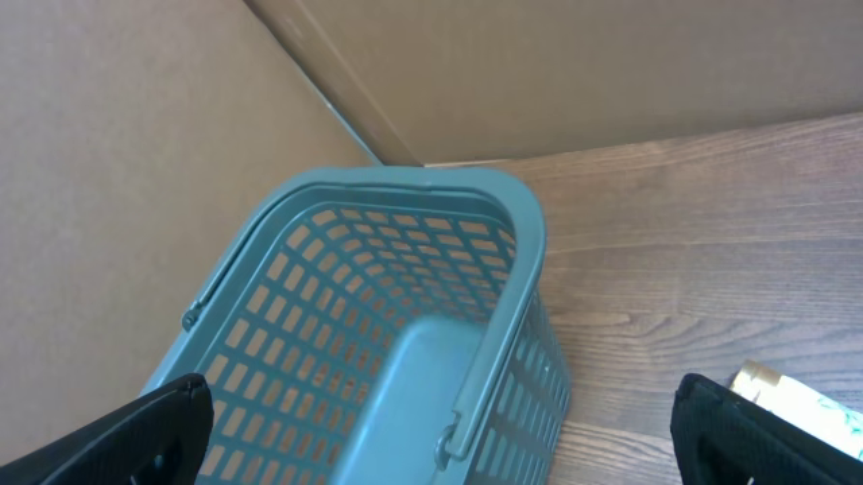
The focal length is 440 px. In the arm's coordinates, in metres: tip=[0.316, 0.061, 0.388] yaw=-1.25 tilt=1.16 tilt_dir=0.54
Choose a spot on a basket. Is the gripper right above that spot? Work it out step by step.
Basket: at (367, 341)
Spot straight below the gripper: below the image
Gap right in the image ≈ -0.246 m
Gap up in the image ≈ 0.196 m
Image right, in the arm's axes = (cos(yaw), sin(yaw)) = (cos(-1.25), sin(-1.25)) = (0.315, -0.949)
Image up, in the arm's axes = (-sin(yaw), cos(yaw)) = (0.949, 0.315)
Move = gap right * image right + gap up * image up = -0.246 * (0.315, -0.949) + 0.196 * (0.949, 0.315) = (0.109, 0.295) m
Target = tip + move = (0.316, 0.061) + (0.109, 0.295) = (0.425, 0.356) m
Length of the move = sqrt(0.109^2 + 0.295^2) = 0.314 m
Lined up (within 0.02 m)? 0.314 >= 0.02, so no
